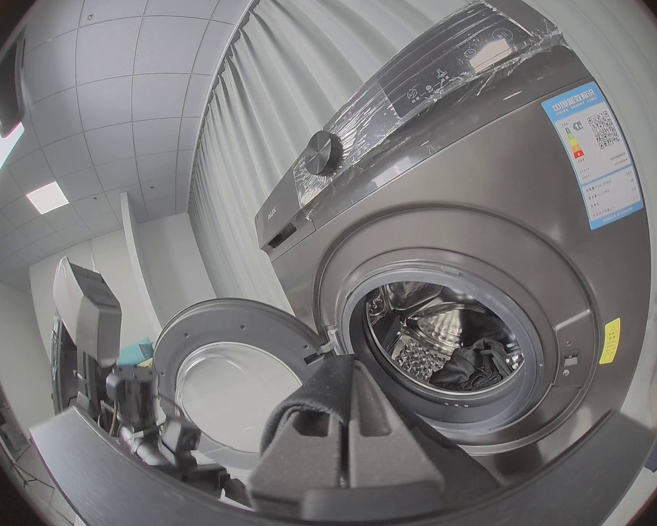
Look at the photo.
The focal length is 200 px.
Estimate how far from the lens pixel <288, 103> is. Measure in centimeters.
about 89.5 cm

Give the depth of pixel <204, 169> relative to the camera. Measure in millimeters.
about 2153 mm

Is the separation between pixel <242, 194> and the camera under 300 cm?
yes

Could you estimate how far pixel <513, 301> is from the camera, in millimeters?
about 144 mm

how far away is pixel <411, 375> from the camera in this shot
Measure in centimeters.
about 38.5 cm

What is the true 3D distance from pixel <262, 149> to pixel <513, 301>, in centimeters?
about 142.9 cm

